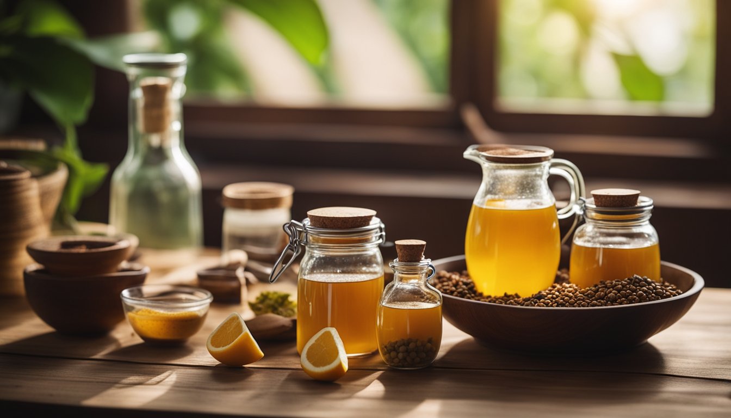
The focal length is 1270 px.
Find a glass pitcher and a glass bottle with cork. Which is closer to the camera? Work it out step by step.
Glass pitcher: pixel (518, 218), depth ≈ 134.7 cm
Glass bottle with cork: pixel (157, 165), depth ≈ 170.8 cm
Comparison: 134.7 < 170.8
Closer to the camera: glass pitcher
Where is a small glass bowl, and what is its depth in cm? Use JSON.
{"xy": [166, 311], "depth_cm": 135.9}
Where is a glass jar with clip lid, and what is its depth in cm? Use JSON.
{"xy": [336, 275], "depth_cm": 131.1}
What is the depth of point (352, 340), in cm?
131.1
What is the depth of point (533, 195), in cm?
136.6
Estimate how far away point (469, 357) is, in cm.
132.4
